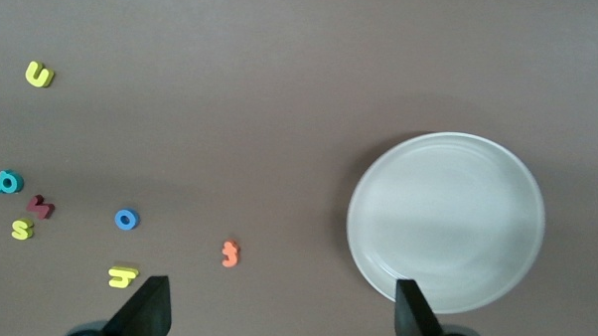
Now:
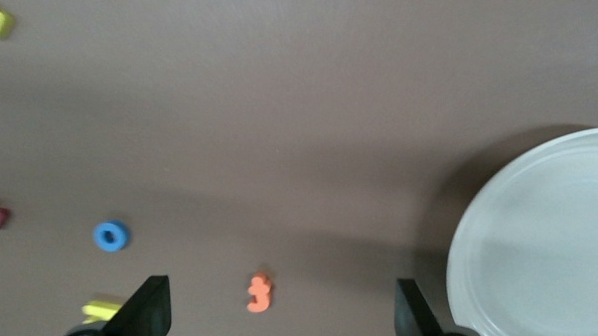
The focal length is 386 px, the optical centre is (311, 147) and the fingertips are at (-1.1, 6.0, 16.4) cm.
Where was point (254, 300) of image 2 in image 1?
[227, 258]
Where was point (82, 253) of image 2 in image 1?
[106, 233]
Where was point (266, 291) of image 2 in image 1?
[235, 252]
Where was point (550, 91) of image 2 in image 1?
[411, 110]
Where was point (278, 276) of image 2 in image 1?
[242, 241]
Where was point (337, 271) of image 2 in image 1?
[282, 235]
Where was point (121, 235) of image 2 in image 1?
[133, 217]
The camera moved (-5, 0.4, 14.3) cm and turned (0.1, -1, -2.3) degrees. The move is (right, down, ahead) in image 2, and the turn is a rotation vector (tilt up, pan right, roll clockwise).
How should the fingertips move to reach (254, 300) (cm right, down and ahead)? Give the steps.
In image 1: (227, 258)
Lens distortion: small
With the camera's turn undone = (227, 258) rotated by (-0.1, 1, 2.3) degrees = (230, 255)
Parallax in y = 255 - 300 = -45 px
Pixels from centre = 255 - 147 = 108 px
Depth = (focal length × move down - pixels from centre × move ahead) / parallax = (386 × 0.4 - 108 × 14.3) / (-45) = (154.4 - 1544.4) / (-45) = -1390 / (-45) = 30.9 cm
Right of the camera = (x - centre x) × depth / focal length = (254 - 311) × 30.9 / 386 = -4.6 cm
Down from the camera = (y - centre y) × depth / focal length = (300 - 147) × 30.9 / 386 = 12.2 cm
From the fingertips = (right, down, depth) - fingertips = (-4.6, 12.2, 30.9) - (-1.1, 6.0, 16.4) = (-3.5, 6.2, 14.5) cm
Would closing now pinch that exact spot? no
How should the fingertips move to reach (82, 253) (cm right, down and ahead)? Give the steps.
In image 1: (106, 233)
Lens distortion: small
With the camera's turn undone = (106, 233) rotated by (-0.1, 1, 2.3) degrees = (111, 225)
Parallax in x = 111 - 82 = 29 px
Pixels from centre = 111 - 311 = -200 px
Depth = (focal length × move right - pixels from centre × move ahead) / parallax = (386 × (-5) - (-200) × 14.3) / 29 = (-1930 - (-2860)) / 29 = 930 / 29 = 32.1 cm
Right of the camera ≈ -19.2 cm
Down from the camera ≈ 9.0 cm
From the fingertips = (right, down, depth) - fingertips = (-19.2, 9.0, 32.1) - (-1.1, 6.0, 16.4) = (-18.1, 3.0, 15.7) cm
Would closing now pinch that exact spot? no
